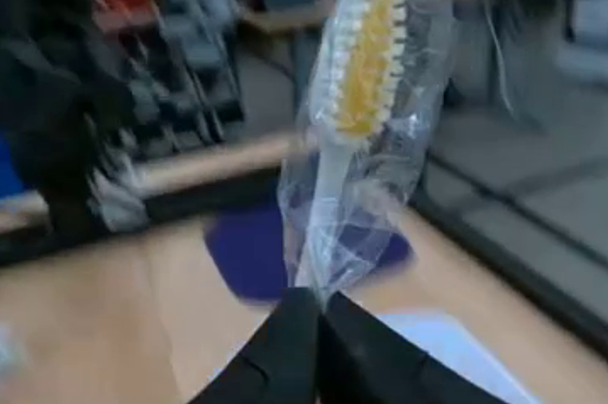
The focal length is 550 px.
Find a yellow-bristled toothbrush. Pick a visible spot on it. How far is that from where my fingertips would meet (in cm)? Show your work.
Where the fingertips would meet: pixel (309, 308), depth ≈ 10.9 cm
Yellow-bristled toothbrush: pixel (353, 80), depth ≈ 9.7 cm
Ahead = object depth - fingertip depth = 9.7 - 10.9 = -1.2 cm
Right of the fingertips ≈ 0.7 cm
Down from the fingertips ≈ -4.2 cm
Total distance = sqrt(ahead^2 + right^2 + down^2) = sqrt((-1.2)^2 + 0.7^2 + (-4.2)^2) = 4.4 cm
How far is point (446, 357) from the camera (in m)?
0.339
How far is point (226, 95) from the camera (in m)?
2.224
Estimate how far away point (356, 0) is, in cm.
9.6
